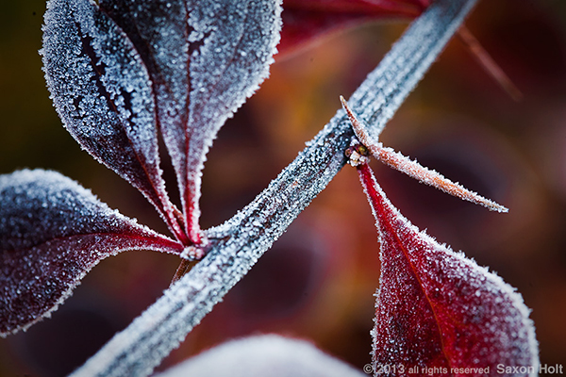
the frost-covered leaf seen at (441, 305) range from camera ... 4 centimeters
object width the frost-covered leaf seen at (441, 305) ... 1 centimeter
